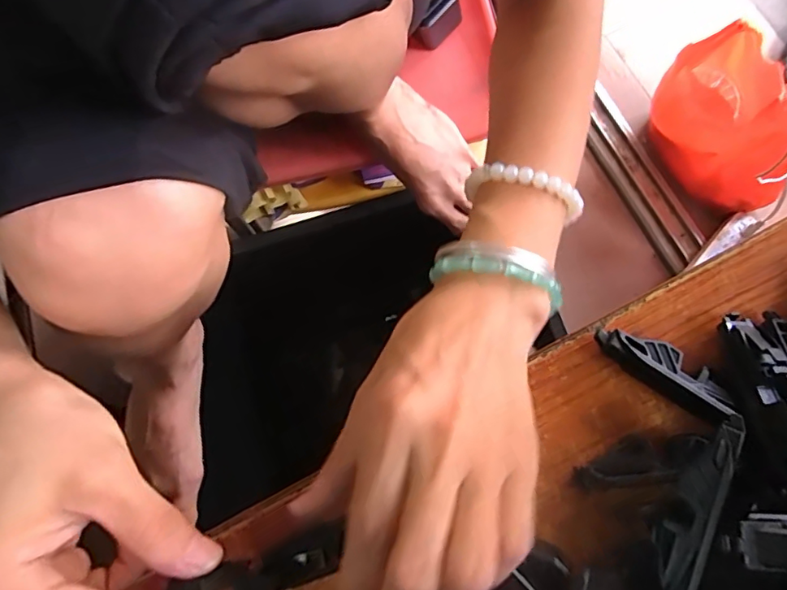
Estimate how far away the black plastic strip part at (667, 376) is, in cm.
24.5
